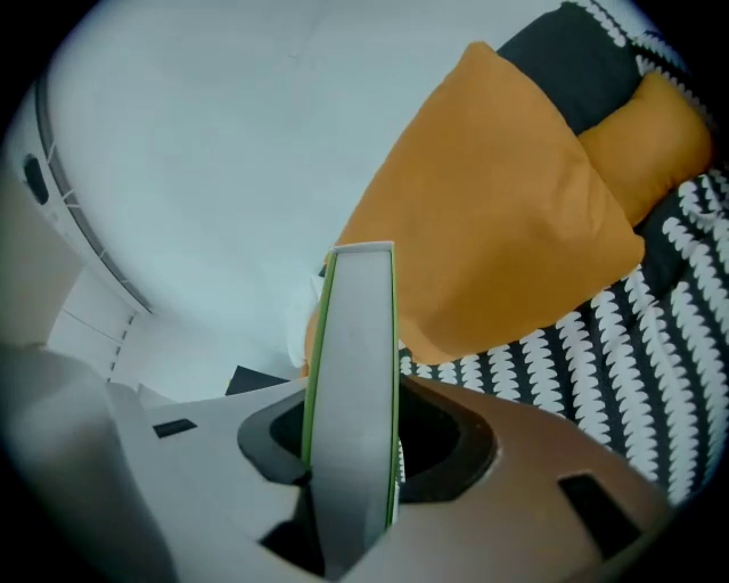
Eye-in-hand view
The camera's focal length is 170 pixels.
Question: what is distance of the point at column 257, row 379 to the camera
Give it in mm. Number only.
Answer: 1658

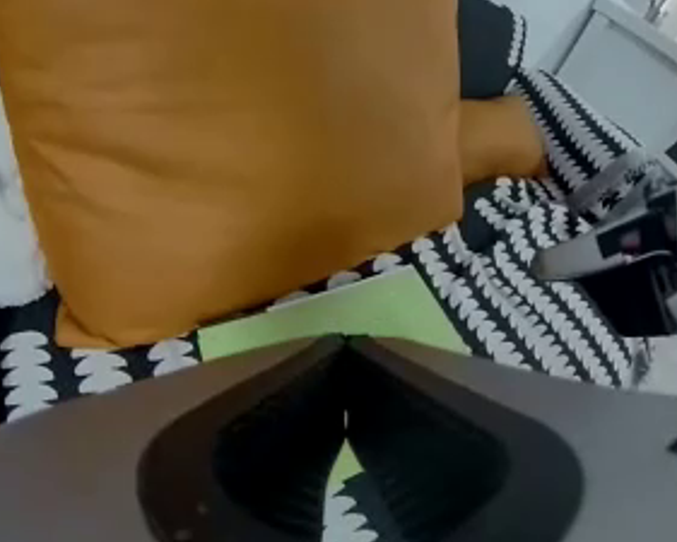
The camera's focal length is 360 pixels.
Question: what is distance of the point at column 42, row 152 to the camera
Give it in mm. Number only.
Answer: 224

